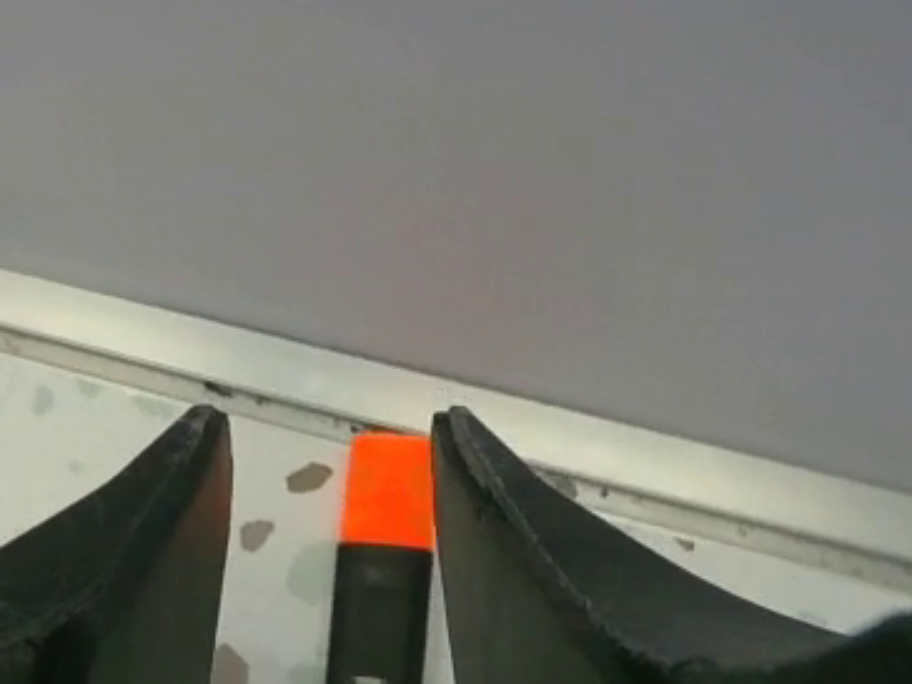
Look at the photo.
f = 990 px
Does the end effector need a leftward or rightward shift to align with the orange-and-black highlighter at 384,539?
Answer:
Should be right.
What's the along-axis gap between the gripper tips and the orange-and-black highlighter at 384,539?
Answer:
Something like 46 millimetres.
